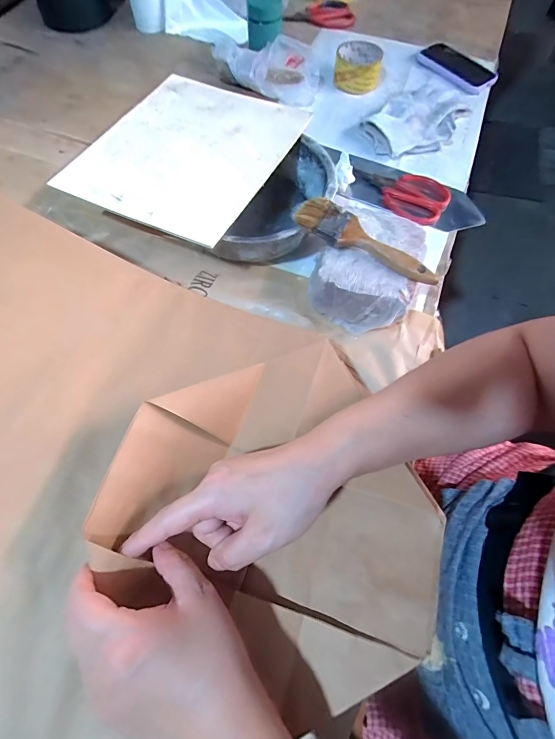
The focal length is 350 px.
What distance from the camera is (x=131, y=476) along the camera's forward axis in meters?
0.250

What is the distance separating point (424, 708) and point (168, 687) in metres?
0.290

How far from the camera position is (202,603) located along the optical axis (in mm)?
213

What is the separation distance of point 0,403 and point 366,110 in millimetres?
738

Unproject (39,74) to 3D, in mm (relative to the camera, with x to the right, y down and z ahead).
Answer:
(-482, -599, 719)

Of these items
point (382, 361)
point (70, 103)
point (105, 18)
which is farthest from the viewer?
point (105, 18)

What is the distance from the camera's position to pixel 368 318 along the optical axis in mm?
426

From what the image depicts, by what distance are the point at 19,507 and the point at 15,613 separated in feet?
0.233

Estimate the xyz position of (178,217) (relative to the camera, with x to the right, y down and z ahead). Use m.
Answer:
(-0.117, -0.179, 0.418)

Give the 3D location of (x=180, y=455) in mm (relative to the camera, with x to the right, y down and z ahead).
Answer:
(-77, 68, 280)

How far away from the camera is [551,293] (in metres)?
1.333

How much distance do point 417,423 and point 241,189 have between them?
365 millimetres

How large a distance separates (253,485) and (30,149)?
72.8 centimetres

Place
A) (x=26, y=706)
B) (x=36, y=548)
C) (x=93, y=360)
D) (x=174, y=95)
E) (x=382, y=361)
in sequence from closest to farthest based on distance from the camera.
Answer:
1. (x=26, y=706)
2. (x=36, y=548)
3. (x=93, y=360)
4. (x=382, y=361)
5. (x=174, y=95)

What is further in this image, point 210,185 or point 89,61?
point 89,61

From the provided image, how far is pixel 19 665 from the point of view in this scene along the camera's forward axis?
0.232 m

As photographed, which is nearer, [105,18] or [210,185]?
[210,185]

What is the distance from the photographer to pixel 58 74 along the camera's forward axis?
716mm

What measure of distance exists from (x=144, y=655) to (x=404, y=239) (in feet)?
1.528

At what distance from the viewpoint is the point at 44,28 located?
788mm

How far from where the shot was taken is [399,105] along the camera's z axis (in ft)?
2.029

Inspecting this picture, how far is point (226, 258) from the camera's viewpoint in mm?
481

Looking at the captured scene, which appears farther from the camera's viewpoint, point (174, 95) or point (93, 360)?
point (174, 95)
